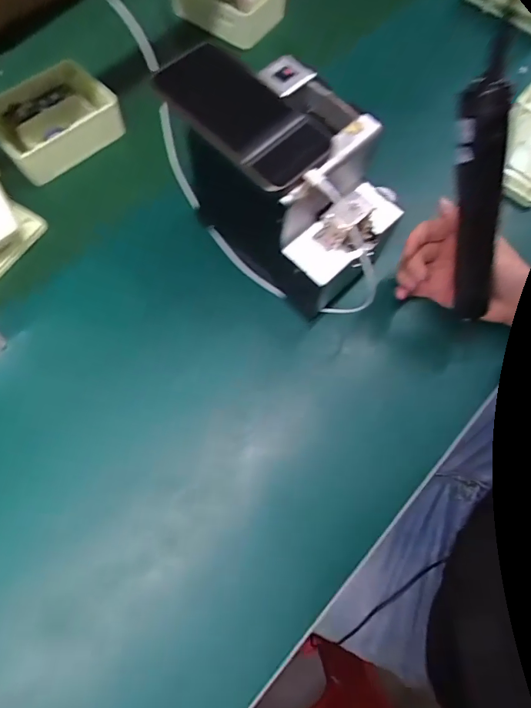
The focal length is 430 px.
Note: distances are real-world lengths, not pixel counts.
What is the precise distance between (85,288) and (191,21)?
1.449 feet

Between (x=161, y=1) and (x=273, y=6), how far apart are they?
0.166 metres

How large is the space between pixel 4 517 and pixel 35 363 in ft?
0.533

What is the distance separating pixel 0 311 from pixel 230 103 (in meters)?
0.372

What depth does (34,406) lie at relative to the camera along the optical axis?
47.3 centimetres

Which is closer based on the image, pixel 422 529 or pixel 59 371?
pixel 59 371

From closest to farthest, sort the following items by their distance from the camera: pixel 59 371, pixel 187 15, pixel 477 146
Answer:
pixel 477 146 → pixel 59 371 → pixel 187 15

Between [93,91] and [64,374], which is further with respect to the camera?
[93,91]

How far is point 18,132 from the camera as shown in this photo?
52.4 centimetres

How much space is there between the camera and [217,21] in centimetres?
61.5

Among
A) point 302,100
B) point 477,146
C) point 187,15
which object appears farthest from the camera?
point 187,15

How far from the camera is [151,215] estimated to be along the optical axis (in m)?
0.567

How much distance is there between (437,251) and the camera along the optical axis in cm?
45.9

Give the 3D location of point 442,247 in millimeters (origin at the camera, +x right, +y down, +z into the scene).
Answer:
(186, -112, 455)

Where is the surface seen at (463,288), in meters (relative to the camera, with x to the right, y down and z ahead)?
(0.199, -0.065, 0.435)

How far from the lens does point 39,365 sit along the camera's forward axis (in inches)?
18.61

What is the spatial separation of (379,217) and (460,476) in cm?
33.2

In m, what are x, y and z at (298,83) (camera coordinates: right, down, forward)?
(0.030, -0.249, 0.397)

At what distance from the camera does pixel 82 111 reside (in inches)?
21.45

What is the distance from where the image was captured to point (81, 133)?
20.63 inches

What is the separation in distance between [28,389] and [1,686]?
0.271m

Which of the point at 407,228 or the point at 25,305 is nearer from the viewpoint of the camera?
the point at 25,305

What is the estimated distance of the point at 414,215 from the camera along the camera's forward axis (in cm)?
90.3
